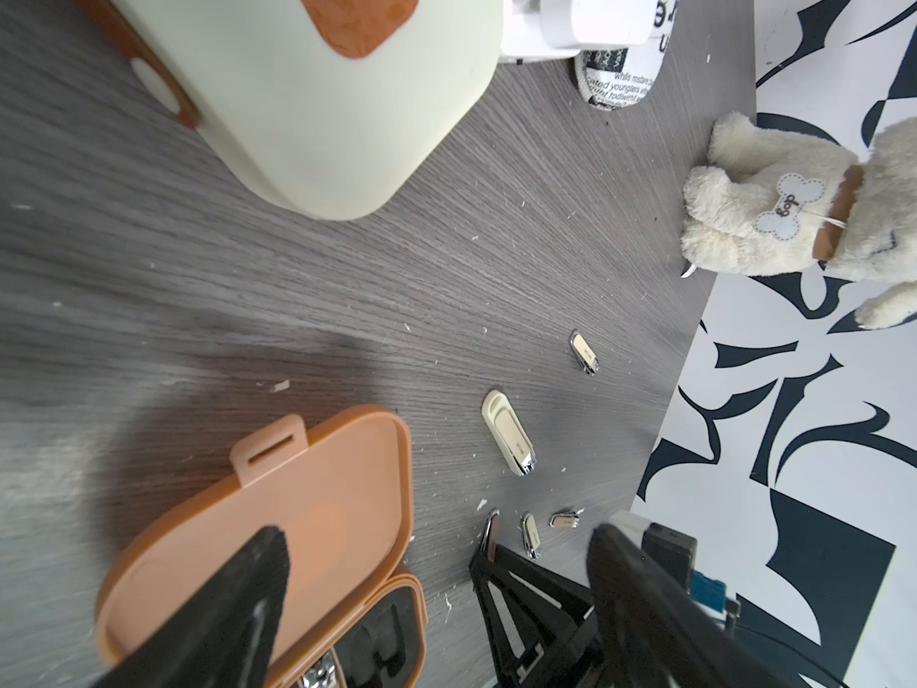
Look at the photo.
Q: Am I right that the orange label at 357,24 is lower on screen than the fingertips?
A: No
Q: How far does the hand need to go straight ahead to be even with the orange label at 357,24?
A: 6.0 cm
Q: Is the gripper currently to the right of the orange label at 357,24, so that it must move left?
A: Yes
